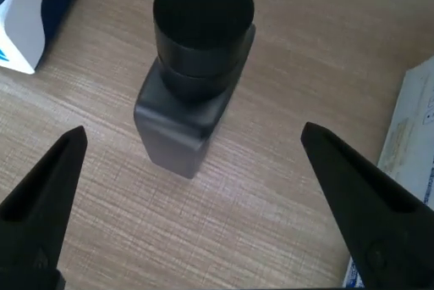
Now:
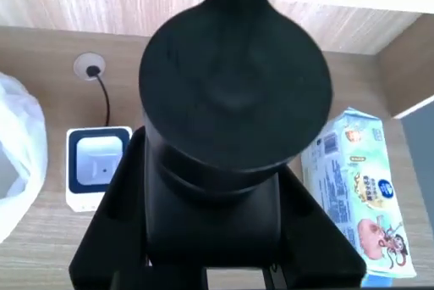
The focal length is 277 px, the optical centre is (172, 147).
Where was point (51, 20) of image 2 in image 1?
out of view
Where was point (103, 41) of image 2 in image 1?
out of view
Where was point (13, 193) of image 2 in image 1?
out of view
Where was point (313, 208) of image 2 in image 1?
on the gripper
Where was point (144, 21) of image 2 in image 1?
out of view
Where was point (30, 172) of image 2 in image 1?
out of view
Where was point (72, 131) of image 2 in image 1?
out of view
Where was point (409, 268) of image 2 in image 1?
out of view
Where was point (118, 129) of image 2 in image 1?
out of view
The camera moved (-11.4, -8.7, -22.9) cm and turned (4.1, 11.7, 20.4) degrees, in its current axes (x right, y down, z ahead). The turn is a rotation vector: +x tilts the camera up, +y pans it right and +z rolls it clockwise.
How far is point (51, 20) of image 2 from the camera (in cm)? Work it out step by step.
Same point in image 1: out of view, so can't triangulate
Estimated depth ≈ 51.0 cm
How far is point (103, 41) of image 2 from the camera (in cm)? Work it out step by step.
Same point in image 1: out of view, so can't triangulate
Estimated depth ≈ 53.1 cm
